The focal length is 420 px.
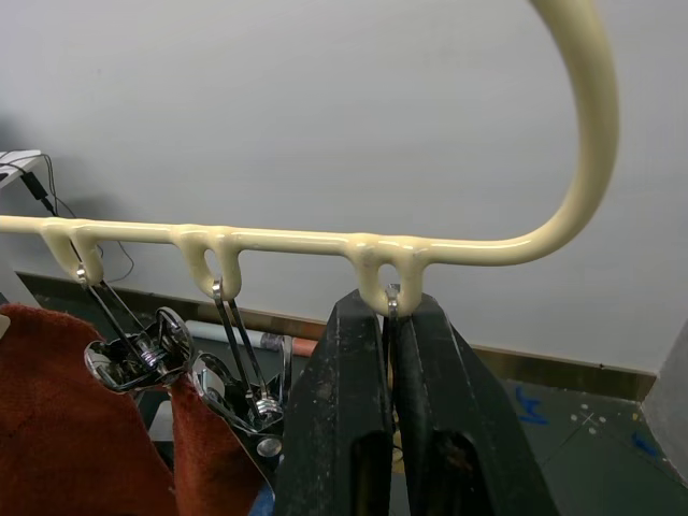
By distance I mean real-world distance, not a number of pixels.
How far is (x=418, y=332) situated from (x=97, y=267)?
0.087 metres

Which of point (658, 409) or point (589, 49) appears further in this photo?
point (658, 409)

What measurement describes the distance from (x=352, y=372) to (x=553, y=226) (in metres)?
0.043

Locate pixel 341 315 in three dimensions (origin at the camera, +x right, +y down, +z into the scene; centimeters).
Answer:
(-0.1, 1.2, 8.4)

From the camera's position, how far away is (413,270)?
0.260 feet

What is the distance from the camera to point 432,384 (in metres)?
0.065

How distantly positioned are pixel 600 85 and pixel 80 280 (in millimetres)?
125

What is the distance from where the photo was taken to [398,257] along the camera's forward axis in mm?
78

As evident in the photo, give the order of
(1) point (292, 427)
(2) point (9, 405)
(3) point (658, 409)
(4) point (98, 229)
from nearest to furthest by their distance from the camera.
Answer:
(1) point (292, 427) < (4) point (98, 229) < (2) point (9, 405) < (3) point (658, 409)

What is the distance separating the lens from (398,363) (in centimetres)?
7.8

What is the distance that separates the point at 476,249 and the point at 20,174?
106.1 centimetres

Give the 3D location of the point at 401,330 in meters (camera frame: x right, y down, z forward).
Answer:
(0.011, 0.015, 0.081)

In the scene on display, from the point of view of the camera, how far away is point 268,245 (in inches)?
3.49

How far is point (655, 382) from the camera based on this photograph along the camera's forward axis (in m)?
0.933

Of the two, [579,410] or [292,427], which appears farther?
[579,410]

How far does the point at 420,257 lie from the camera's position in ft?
0.256

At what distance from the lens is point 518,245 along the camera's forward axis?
7.5 cm

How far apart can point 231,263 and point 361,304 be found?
3.1 cm

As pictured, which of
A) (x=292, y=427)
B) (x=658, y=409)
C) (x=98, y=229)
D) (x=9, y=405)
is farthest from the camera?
(x=658, y=409)

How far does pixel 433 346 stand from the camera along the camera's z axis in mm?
73

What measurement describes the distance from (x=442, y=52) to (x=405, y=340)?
735mm

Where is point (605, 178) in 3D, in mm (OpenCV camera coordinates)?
(43, -12, 69)
